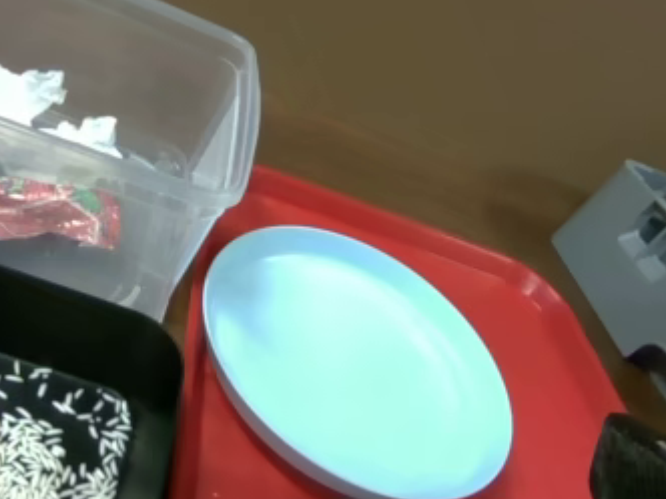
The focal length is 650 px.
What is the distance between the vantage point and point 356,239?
0.481m

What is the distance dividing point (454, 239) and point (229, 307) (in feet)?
0.749

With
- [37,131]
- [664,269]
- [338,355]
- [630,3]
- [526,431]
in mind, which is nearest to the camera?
[37,131]

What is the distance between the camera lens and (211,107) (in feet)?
1.327

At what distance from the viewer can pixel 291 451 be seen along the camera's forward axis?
0.292 meters

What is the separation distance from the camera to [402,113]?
24.82 inches

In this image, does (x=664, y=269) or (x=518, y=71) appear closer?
(x=664, y=269)

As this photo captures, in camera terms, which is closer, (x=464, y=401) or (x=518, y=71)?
(x=464, y=401)

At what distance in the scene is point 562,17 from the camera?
59.1 cm

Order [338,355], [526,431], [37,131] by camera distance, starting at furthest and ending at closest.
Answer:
[526,431] > [338,355] > [37,131]

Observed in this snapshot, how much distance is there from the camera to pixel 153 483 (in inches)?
9.30

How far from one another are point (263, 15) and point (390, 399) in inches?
14.07

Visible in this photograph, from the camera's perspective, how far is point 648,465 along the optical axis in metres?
0.085

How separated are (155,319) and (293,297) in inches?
5.14

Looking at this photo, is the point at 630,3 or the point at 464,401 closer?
the point at 464,401

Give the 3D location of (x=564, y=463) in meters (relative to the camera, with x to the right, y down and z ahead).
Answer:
(0.134, 0.125, 0.397)

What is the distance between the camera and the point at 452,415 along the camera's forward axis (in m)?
0.369

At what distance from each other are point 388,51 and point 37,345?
427 millimetres

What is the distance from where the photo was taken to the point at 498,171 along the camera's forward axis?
68.5 cm

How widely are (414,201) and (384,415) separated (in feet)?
0.872

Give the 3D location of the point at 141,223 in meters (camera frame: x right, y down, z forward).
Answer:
(-0.076, -0.010, 0.252)

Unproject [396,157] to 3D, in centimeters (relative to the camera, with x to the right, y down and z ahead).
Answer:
(6.0, -9.0, 63.5)

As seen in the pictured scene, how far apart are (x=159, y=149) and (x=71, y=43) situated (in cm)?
8.6
